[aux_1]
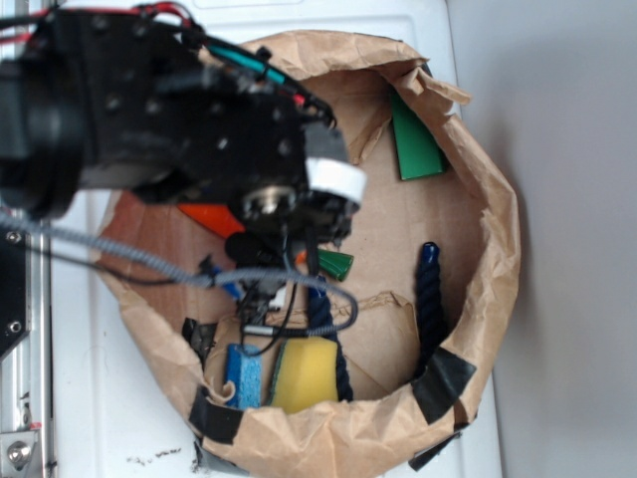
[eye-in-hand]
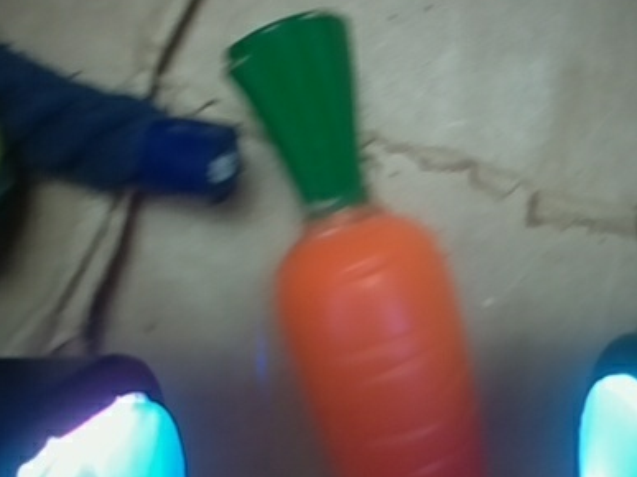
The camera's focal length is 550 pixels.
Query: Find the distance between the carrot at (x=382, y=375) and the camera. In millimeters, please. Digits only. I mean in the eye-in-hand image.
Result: 84
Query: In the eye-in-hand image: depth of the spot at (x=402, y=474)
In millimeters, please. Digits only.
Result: 85
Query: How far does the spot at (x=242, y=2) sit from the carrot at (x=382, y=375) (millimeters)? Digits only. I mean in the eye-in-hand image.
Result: 73
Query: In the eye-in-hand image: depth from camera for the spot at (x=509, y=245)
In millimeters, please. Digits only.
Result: 102
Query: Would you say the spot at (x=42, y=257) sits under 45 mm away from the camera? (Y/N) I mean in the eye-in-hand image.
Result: N
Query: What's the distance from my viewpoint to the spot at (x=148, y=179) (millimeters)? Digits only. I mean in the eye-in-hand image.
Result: 86
